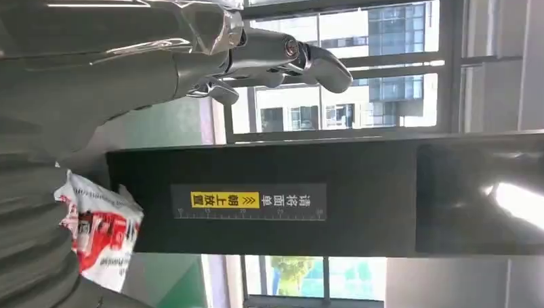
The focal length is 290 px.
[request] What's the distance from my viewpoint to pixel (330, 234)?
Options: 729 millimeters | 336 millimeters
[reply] 336 millimeters
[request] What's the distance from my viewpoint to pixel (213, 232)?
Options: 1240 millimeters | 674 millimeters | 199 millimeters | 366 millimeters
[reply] 366 millimeters
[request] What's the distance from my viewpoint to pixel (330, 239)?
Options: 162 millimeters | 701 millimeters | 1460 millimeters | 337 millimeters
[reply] 337 millimeters
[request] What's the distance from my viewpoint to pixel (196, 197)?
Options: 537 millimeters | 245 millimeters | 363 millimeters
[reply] 363 millimeters
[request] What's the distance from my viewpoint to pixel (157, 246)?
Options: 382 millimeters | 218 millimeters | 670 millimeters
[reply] 382 millimeters
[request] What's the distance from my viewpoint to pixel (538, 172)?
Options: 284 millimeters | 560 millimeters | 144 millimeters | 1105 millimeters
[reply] 284 millimeters
